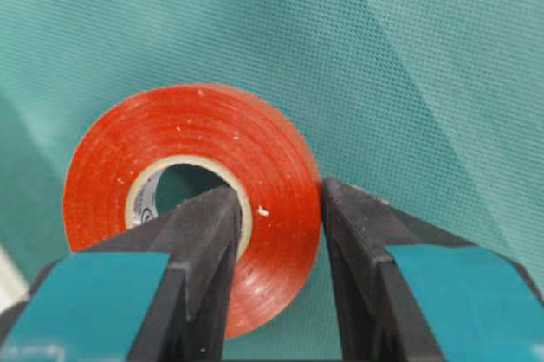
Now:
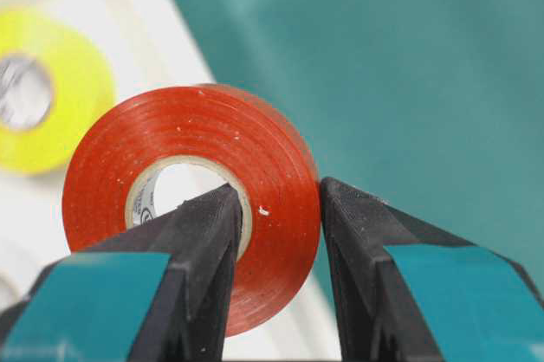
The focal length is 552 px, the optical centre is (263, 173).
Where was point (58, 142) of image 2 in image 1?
out of view
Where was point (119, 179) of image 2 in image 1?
moved
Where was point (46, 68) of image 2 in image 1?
out of view
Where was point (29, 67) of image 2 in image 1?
out of view
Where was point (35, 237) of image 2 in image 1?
out of view
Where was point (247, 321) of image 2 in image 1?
moved
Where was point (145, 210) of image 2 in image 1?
moved
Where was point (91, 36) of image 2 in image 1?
out of view
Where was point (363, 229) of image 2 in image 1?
on the gripper
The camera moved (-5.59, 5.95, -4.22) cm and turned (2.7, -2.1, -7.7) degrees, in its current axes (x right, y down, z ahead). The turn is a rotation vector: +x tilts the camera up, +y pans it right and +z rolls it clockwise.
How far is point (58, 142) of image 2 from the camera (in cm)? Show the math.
Same point in image 1: out of view, so can't triangulate
Depth ~ 23.7 cm
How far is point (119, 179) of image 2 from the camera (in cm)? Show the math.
Same point in image 1: it moved, so can't triangulate
Depth ~ 14.2 cm
